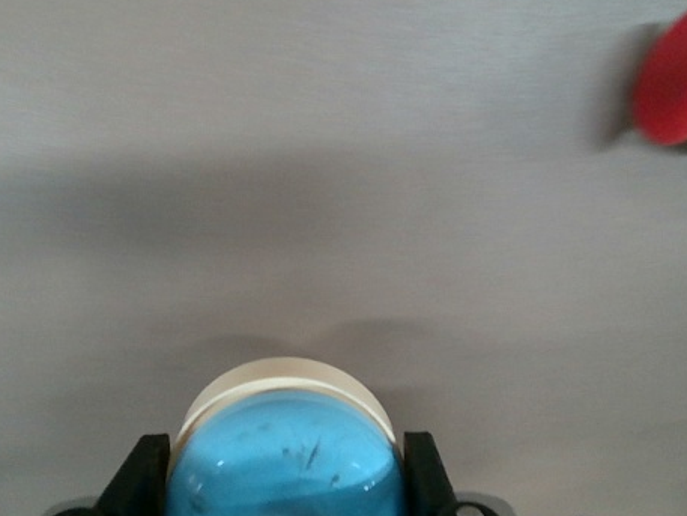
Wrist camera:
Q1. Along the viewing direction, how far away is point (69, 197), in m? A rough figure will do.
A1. 0.18 m

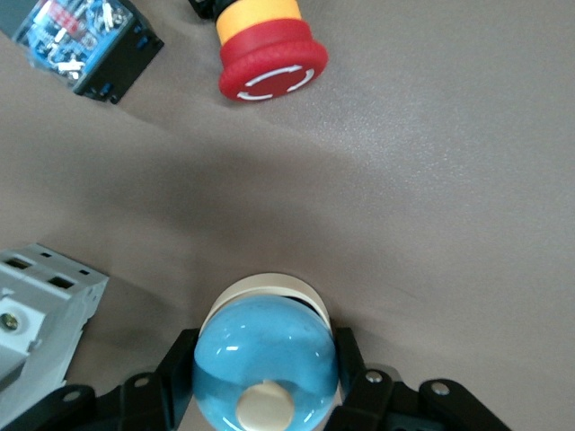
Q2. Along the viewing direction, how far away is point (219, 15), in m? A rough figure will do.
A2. 0.11 m

